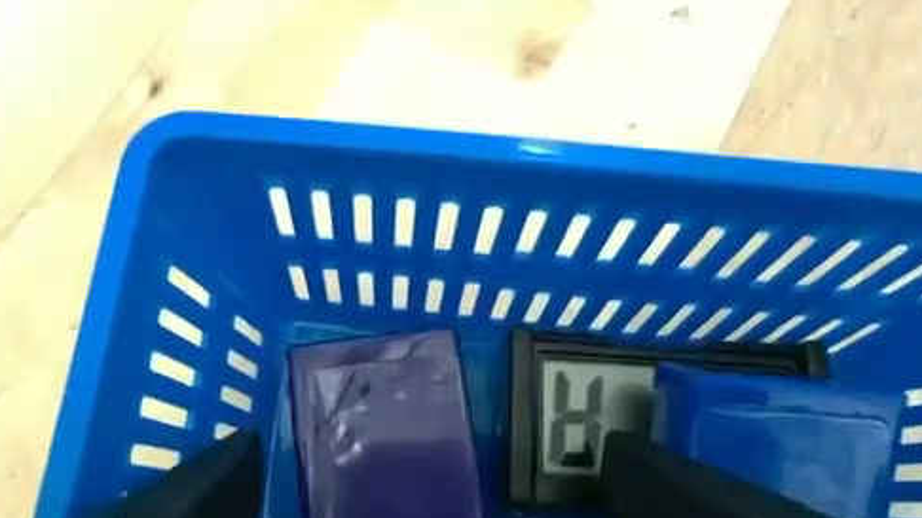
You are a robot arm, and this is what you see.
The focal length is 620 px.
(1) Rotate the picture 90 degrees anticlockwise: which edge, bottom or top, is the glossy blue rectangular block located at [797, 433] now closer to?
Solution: top
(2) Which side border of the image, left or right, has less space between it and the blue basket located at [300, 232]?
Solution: left
